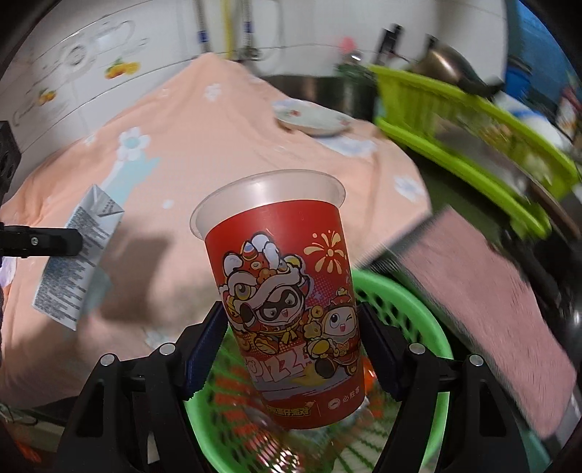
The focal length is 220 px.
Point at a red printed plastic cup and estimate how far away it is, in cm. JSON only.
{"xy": [287, 309], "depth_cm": 8.2}
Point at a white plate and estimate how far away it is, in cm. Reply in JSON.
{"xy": [313, 118], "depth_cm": 49.7}
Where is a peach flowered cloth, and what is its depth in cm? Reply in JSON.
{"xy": [218, 145], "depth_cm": 41.7}
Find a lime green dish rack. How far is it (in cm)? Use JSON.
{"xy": [405, 99], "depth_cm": 29.1}
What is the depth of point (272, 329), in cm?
8.2
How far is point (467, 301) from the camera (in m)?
0.176
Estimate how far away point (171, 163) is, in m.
0.389
